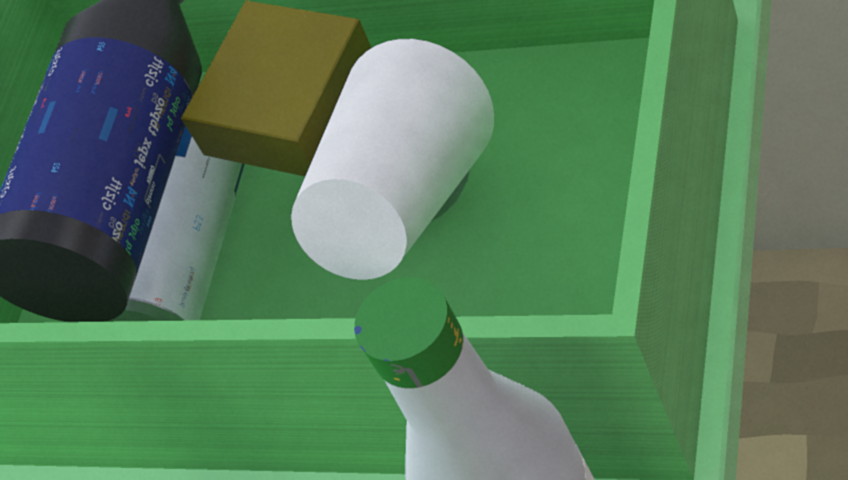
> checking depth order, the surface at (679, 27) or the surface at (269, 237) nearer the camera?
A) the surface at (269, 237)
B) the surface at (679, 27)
B)
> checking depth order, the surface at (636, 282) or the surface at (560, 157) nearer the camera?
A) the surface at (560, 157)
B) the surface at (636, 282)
B)
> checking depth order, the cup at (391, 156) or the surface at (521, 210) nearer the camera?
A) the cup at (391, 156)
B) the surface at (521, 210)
A)
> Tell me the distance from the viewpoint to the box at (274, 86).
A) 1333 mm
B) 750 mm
B)
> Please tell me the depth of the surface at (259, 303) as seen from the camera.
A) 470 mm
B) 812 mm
B)
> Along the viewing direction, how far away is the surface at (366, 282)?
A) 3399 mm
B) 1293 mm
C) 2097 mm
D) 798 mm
D)
